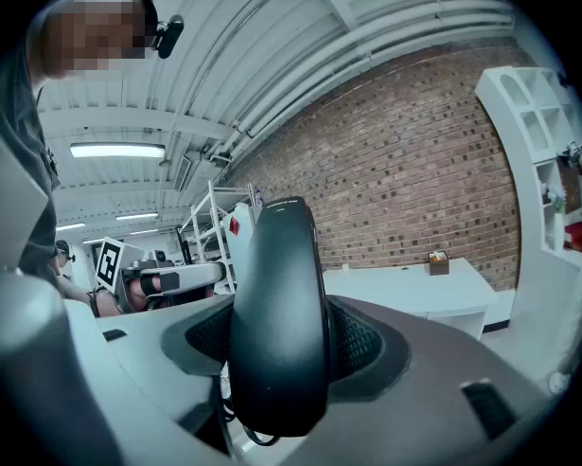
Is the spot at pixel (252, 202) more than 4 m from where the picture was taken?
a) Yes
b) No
b) No
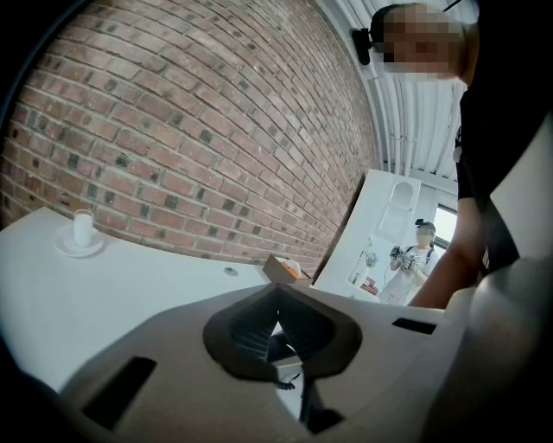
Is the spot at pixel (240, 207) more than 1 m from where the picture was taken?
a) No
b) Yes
a) No
